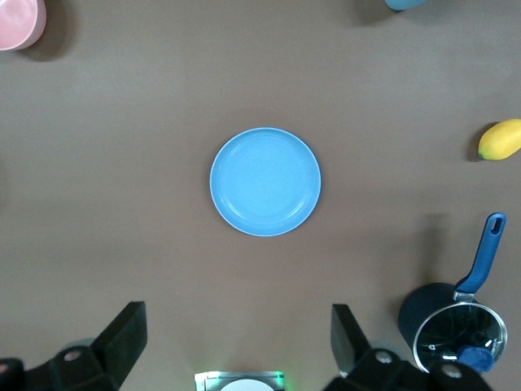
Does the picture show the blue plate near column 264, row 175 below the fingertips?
No.
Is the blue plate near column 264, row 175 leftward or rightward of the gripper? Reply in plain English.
Right, no doubt.
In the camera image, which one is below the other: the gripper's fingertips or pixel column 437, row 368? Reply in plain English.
Pixel column 437, row 368 appears below the gripper's fingertips in the camera image.
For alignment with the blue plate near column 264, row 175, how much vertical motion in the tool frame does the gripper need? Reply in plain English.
Roughly 5.0 cm up.
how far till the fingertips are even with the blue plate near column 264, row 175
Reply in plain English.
I'd say 42.4 cm.
